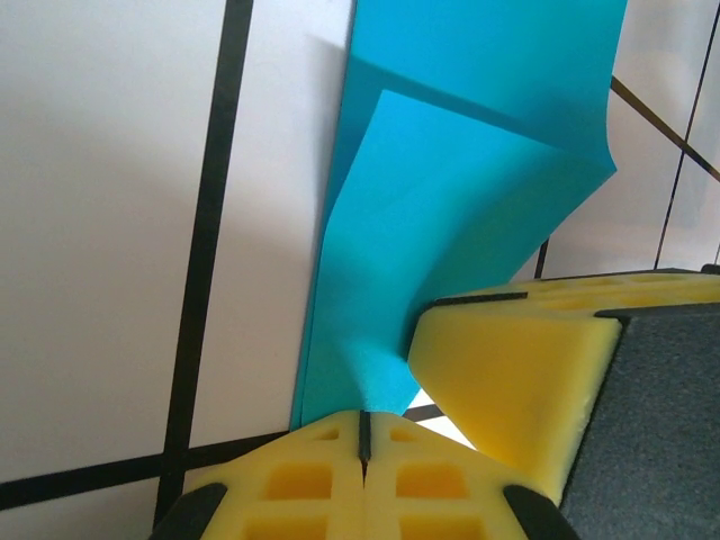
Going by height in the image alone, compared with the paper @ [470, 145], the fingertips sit lower.
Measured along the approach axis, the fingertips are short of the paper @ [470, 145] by 30 mm.
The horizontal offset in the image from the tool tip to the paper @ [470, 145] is 23 mm right.
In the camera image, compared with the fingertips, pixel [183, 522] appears lower.
